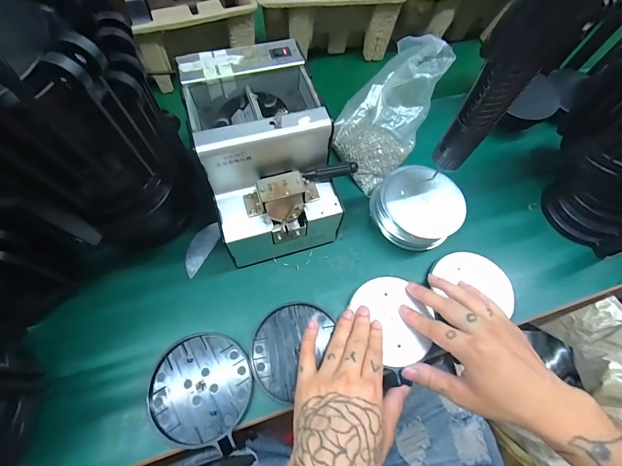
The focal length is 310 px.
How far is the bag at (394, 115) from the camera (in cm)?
42.0
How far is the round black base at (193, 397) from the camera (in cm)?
31.2
